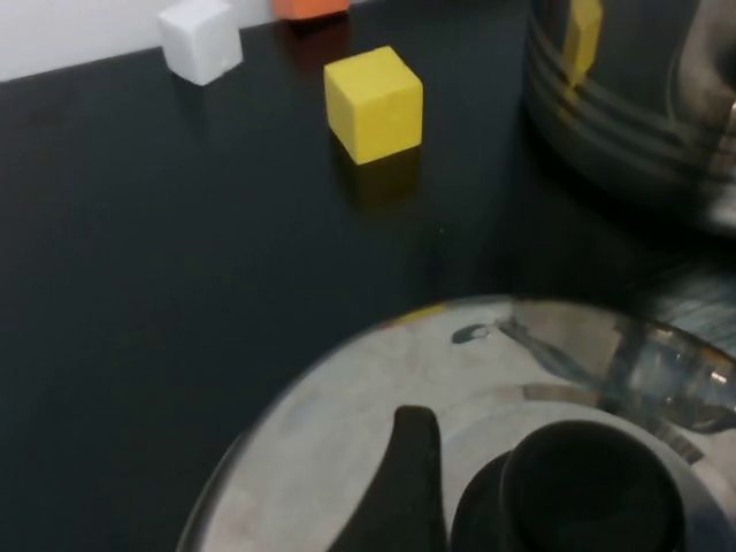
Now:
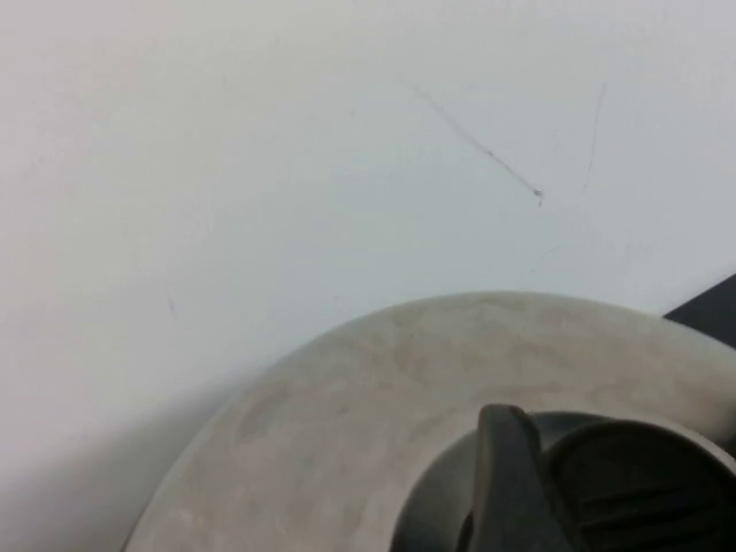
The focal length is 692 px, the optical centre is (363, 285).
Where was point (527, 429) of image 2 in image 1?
on the gripper
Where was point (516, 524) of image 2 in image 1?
on the gripper
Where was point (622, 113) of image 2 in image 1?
out of view
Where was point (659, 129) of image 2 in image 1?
out of view
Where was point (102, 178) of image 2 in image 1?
out of view
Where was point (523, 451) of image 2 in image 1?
on the gripper
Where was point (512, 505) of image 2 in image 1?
on the gripper
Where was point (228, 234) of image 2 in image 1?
out of view
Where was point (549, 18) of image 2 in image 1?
out of view
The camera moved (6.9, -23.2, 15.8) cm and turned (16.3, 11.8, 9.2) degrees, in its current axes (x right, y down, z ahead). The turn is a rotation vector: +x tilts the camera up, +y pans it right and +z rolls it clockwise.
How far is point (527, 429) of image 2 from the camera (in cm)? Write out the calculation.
Same point in image 1: it moves with the camera, so can't triangulate
Depth by eye ≈ 10.2 cm
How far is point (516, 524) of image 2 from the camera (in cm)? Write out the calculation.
Same point in image 1: it moves with the camera, so can't triangulate
Depth by eye ≈ 7.7 cm
